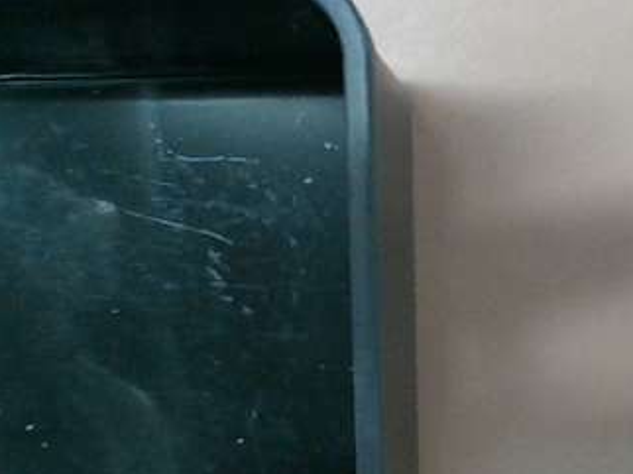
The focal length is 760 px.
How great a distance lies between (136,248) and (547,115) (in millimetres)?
123

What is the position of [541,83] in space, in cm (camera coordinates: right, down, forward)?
(6.5, -4.5, 21.7)

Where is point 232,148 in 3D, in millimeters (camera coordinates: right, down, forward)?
(-21, -23, 209)

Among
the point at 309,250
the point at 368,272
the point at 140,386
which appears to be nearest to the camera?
the point at 368,272

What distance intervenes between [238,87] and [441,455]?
0.127 metres

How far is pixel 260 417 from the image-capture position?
21.8 centimetres

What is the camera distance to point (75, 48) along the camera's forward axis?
0.564 ft

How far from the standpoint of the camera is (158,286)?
0.220 metres

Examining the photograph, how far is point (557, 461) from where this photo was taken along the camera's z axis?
0.231 metres

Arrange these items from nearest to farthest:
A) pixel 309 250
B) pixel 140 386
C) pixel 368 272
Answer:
pixel 368 272 < pixel 309 250 < pixel 140 386

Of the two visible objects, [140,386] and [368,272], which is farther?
[140,386]

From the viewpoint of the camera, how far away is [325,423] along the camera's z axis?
8.38 inches

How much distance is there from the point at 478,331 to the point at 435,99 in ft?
0.234

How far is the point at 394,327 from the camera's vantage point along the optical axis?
0.132 m

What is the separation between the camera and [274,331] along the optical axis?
213 mm

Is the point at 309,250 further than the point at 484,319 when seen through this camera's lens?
No

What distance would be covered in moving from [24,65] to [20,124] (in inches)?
0.99

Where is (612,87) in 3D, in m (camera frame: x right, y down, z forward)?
(0.086, -0.044, 0.213)

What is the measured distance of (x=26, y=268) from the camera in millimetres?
230

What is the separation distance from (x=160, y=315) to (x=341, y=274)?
5.4 cm

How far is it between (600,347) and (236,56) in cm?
13.6

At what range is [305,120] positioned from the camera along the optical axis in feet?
0.665

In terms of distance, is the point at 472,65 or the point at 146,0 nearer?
the point at 146,0
